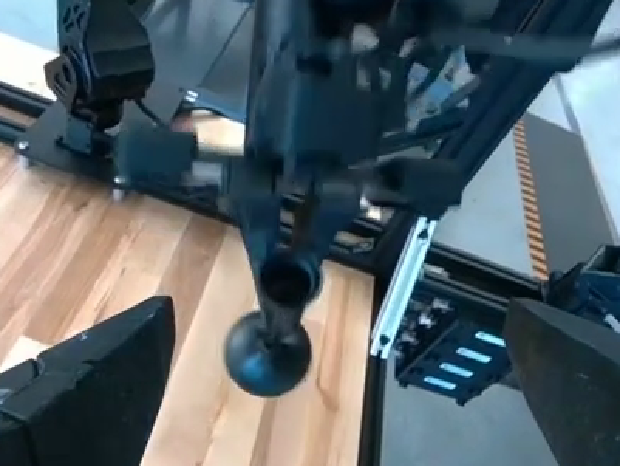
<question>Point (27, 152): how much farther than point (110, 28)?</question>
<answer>Close to 6.8 cm.</answer>
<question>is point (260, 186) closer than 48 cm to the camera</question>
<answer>yes</answer>
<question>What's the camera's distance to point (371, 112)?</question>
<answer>The camera is 22.8 cm from point (371, 112).</answer>
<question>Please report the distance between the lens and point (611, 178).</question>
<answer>Around 280.7 cm.</answer>
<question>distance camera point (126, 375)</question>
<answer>I'd estimate 8.2 cm.</answer>
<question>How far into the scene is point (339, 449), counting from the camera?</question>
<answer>45.0 cm or so.</answer>
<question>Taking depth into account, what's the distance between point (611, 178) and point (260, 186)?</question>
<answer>Around 307.4 cm, point to point.</answer>
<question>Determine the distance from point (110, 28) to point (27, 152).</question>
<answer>~17.0 cm</answer>
